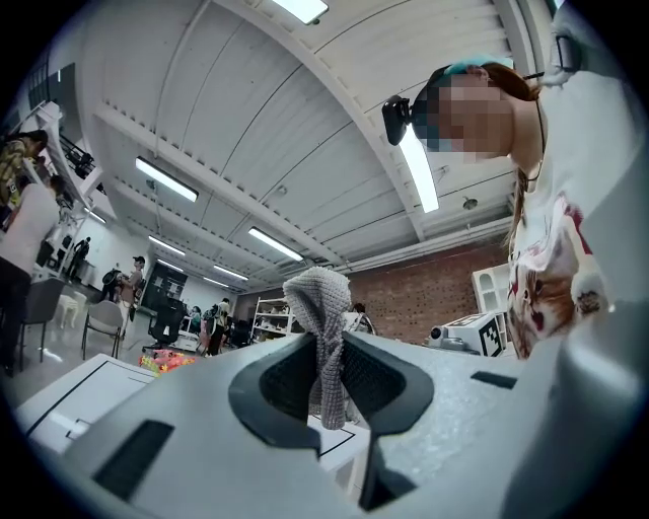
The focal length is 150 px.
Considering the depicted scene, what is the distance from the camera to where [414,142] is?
3.518 ft

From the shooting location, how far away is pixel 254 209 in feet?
7.584

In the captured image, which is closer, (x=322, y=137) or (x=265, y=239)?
(x=322, y=137)

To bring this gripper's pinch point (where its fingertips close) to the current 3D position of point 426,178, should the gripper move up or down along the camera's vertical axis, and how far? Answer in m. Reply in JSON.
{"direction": "up", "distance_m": 0.893}

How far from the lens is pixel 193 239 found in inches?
147.33

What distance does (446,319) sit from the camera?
2025 millimetres

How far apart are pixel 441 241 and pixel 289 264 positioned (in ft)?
12.243

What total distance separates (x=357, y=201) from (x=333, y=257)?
1680mm

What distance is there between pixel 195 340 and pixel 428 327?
5106 millimetres

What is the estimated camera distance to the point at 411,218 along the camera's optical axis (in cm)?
214.8

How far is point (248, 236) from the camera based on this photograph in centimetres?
341.5

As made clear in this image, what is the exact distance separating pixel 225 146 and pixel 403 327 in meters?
3.919

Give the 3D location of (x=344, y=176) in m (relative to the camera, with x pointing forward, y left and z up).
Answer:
(1.907, -0.243, 1.080)

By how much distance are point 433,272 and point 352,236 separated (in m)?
1.702

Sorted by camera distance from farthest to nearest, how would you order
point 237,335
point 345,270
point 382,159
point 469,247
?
1. point 237,335
2. point 345,270
3. point 469,247
4. point 382,159

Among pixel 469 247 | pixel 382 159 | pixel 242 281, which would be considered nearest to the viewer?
pixel 382 159

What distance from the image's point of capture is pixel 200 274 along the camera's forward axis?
494.2 cm

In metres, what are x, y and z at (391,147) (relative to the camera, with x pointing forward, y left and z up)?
(1.450, -0.749, 1.255)

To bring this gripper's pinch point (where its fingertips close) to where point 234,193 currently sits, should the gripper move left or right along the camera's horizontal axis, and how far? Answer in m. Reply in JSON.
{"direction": "left", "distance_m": 1.426}

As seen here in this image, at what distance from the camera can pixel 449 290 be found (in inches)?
85.41

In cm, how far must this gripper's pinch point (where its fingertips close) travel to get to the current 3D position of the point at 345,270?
347.0

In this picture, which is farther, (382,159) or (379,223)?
(379,223)

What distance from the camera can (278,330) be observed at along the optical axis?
144.30 inches

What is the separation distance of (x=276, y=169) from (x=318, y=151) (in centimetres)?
64.0

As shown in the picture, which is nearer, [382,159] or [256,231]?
[382,159]

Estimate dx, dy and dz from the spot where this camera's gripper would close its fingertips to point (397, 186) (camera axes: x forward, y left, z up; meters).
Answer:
(1.583, -0.864, 0.935)

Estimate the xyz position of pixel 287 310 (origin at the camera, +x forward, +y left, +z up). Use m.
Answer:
(3.995, 1.052, -1.455)
